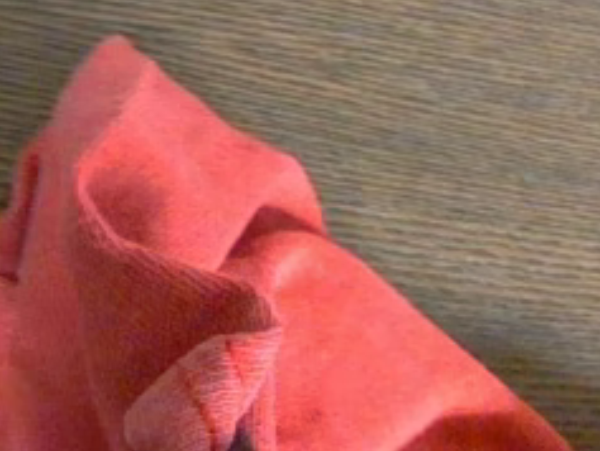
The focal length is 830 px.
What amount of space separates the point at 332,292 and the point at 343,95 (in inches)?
1.70

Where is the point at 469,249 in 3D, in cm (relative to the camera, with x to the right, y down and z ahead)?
(3.7, 0.5, 18.7)

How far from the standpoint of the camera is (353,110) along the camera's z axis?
0.575 ft

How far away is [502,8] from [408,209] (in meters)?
0.052

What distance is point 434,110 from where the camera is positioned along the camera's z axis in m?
0.184

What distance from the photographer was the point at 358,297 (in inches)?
6.33

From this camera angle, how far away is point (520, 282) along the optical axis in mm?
193

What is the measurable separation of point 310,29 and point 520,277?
0.074m

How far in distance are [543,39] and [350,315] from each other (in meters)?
0.084

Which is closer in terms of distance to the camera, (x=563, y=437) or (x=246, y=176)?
(x=246, y=176)

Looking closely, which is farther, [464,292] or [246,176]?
[464,292]

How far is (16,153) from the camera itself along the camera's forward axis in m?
0.146

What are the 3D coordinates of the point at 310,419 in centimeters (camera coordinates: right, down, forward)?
(0.1, 3.5, 15.3)

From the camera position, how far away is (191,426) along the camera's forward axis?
3.40 inches

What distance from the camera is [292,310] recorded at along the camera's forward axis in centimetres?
15.3

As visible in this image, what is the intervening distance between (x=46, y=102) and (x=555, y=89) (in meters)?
0.117

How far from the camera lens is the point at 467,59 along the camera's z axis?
18.7 cm

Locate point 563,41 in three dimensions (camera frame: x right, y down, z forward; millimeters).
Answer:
(61, -43, 198)

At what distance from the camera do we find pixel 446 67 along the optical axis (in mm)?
185

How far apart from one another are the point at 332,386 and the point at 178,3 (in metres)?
0.079
